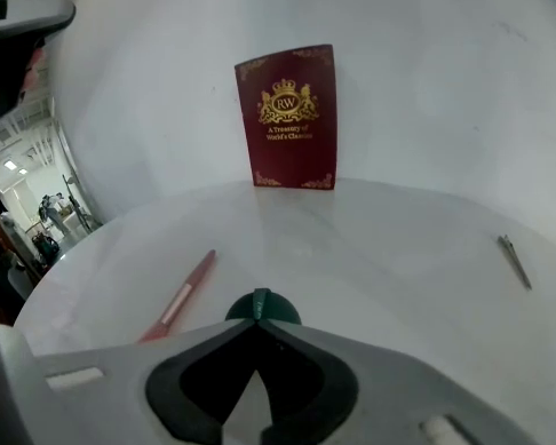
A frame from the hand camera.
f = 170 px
Report the depth value at the spot at pixel (398, 341).
[1] 92 mm
[2] 140 mm
[3] 60 mm
=> [1]
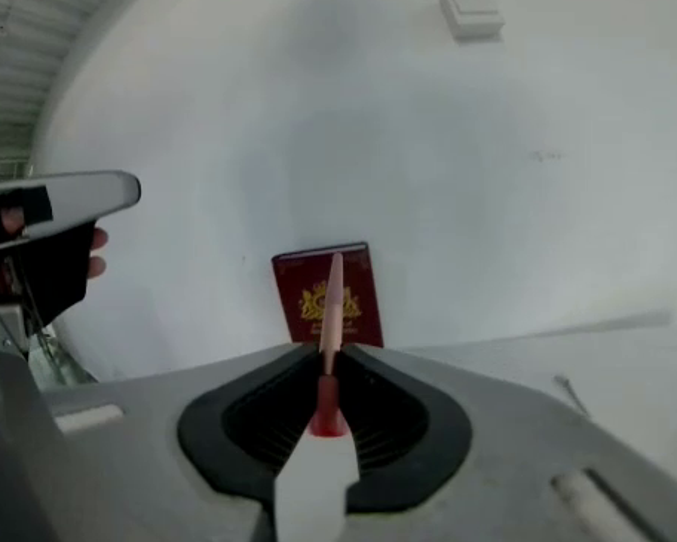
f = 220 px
Report the depth value at the spot at pixel (318, 82).
[1] 297 mm
[2] 1408 mm
[3] 137 mm
[4] 647 mm
=> [1]
